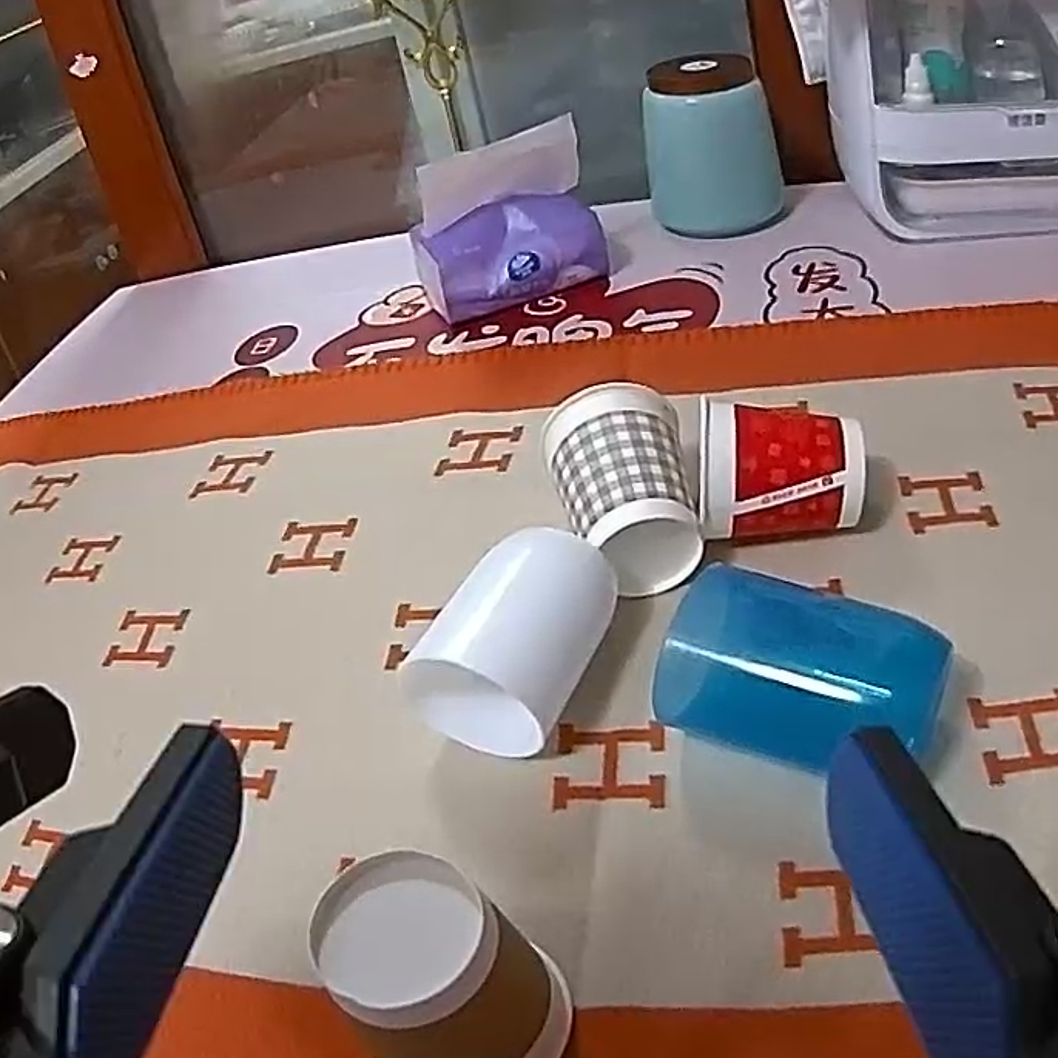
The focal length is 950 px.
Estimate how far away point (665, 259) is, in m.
0.74
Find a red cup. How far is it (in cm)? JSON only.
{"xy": [781, 469], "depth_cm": 42.2}
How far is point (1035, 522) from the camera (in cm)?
42.4
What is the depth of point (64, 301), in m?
1.24
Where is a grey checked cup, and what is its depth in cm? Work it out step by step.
Location: (622, 477)
Opposite edges: (598, 385), (650, 595)
Size in the image = √((650 - 598)² + (595 - 385)²) = 216 px
Real size ≈ 10.5 cm
Depth = focal length · real size / size in the image = 950 · 10.5 / 216 = 46.2 cm
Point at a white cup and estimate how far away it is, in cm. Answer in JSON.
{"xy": [514, 640], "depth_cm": 36.8}
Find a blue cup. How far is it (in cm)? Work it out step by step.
Location: (801, 662)
Opposite edges: (782, 763), (829, 594)
Size in the image = √((829 - 782)² + (763 - 594)²) = 175 px
Real size ≈ 6.6 cm
Depth = focal length · real size / size in the image = 950 · 6.6 / 175 = 35.8 cm
